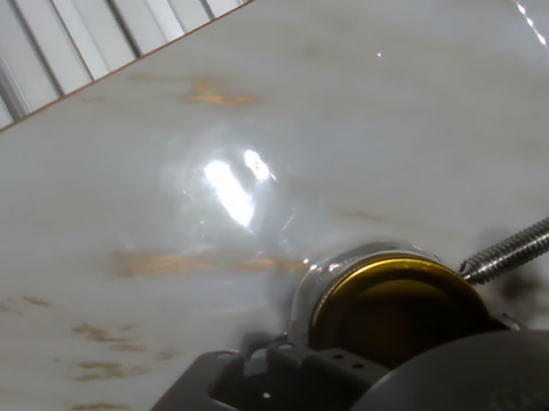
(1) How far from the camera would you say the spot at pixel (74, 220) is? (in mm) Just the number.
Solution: 280
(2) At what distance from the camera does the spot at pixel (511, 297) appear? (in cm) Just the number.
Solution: 28.0
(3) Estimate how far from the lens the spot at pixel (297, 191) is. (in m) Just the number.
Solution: 0.283
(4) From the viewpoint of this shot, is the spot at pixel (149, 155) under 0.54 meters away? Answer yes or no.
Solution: yes
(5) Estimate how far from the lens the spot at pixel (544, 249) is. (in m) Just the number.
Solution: 0.273
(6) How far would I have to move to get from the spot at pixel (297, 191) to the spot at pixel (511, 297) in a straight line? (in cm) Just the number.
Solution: 13.3
